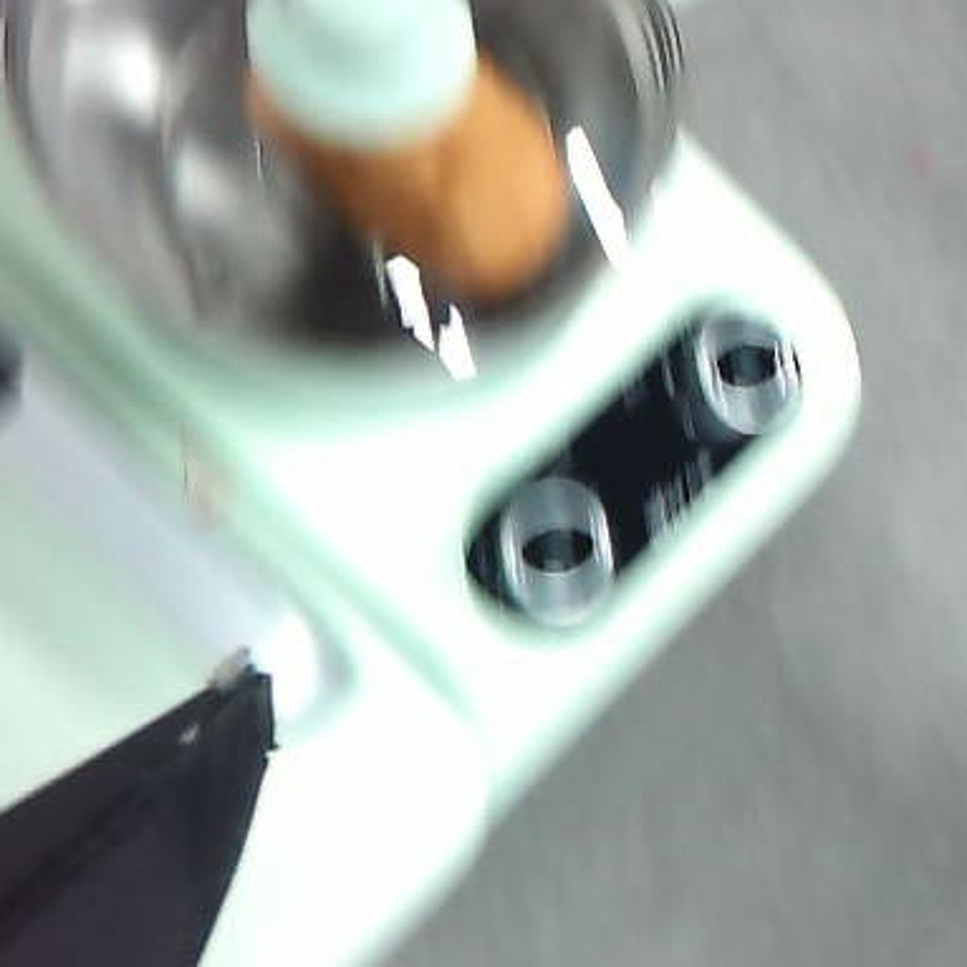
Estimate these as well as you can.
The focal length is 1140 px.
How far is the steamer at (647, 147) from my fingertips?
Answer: About 194 mm.
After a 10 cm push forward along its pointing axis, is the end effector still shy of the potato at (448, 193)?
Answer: Yes.
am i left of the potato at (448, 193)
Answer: No.
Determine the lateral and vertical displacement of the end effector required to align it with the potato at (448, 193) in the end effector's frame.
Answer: 48 mm to the left, 25 mm up.
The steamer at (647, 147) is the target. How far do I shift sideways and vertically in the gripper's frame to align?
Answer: 1 mm to the right, 35 mm up.
